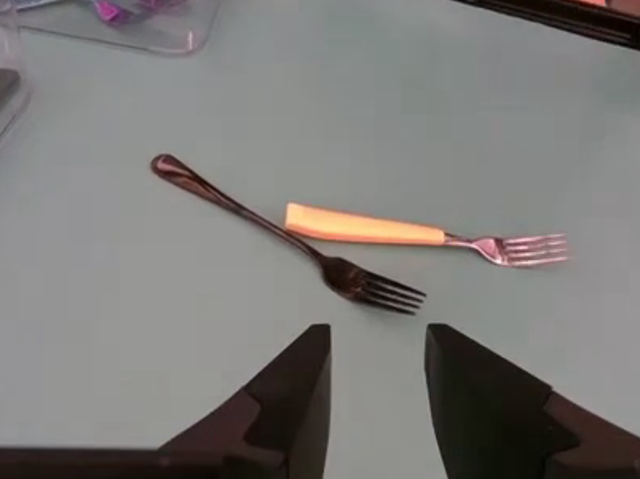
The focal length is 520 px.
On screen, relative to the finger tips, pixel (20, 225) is higher.
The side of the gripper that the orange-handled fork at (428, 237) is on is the right.
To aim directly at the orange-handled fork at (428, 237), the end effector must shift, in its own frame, down.
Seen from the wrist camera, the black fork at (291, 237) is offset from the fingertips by 1.4 inches to the left.
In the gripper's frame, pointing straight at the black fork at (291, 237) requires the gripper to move down.
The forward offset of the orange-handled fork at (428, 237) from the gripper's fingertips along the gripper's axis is 9.4 inches.
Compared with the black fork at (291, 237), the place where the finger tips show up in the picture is lower.
